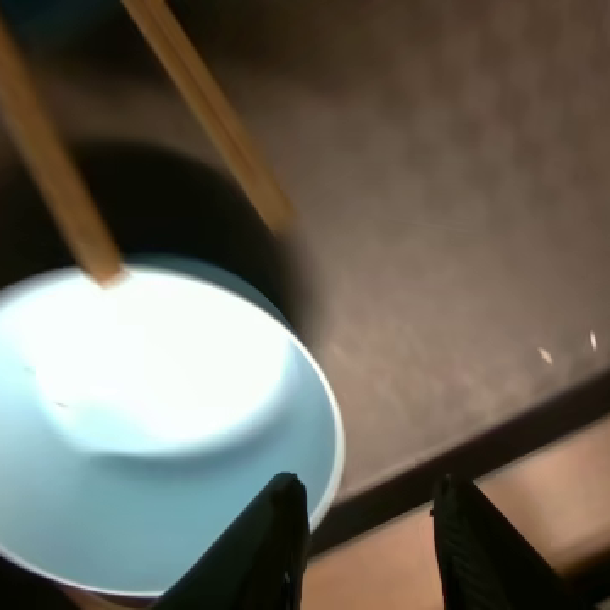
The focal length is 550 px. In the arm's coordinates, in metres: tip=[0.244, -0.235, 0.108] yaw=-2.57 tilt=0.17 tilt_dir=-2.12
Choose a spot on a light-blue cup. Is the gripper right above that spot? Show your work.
Light-blue cup: pixel (95, 500)
Where the gripper would land: (314, 282)
Gap right in the picture ≈ -0.085 m
Gap up in the picture ≈ -0.076 m
Picture right, in the arm's axes = (cos(yaw), sin(yaw)) = (cos(-2.57), sin(-2.57)) = (-0.841, -0.541)
Picture up, in the arm's axes = (-sin(yaw), cos(yaw)) = (0.541, -0.841)
Move = gap right × picture right + gap up × picture up = -0.085 × (-0.841, -0.541) + (-0.076) × (0.541, -0.841) = (0.030, 0.110) m
Target = tip + move = (0.244, -0.235) + (0.030, 0.110) = (0.274, -0.125) m
Distance to move = √(0.030² + 0.110²) = 0.114 m
Lined up (within 0.02 m)? 0.114 ≥ 0.02, so no
